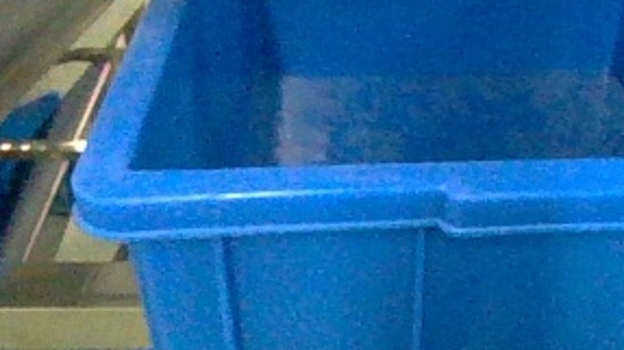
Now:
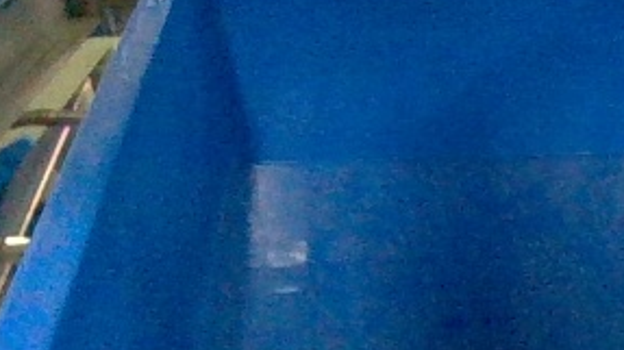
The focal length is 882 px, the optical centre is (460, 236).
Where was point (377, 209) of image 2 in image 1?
[385, 110]
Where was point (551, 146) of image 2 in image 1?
[537, 64]
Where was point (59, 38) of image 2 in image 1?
out of view
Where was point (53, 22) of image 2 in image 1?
out of view
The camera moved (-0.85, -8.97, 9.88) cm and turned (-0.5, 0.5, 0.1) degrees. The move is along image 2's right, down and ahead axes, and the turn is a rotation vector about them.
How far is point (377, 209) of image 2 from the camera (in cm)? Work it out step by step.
Same point in image 1: (385, 110)
Lens distortion: small
Without the rotation = (385, 110) rotated by (0.5, -0.5, -0.1) degrees = (377, 102)
Shift in y = 102 - 209 = -107 px
Pixels from centre = 102 - 236 = -134 px
Depth = (focal length * move down - pixels from centre * move ahead) / shift = (882 * (-8.97) - (-134) * 9.88) / (-107) = (-7911.54 - (-1323.92)) / (-107) = -6587.62 / (-107) = 61.6 cm
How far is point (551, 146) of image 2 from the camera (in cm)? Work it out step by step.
Same point in image 1: (537, 64)
Lens distortion: small
Without the rotation = (537, 64) rotated by (0.5, -0.5, -0.1) degrees = (529, 56)
Shift in y = 56 - 146 = -90 px
Pixels from centre = 56 - 236 = -180 px
Depth = (focal length * move down - pixels from centre * move ahead) / shift = (882 * (-8.97) - (-180) * 9.88) / (-90) = (-7911.54 - (-1778.4)) / (-90) = -6133.14 / (-90) = 68.1 cm
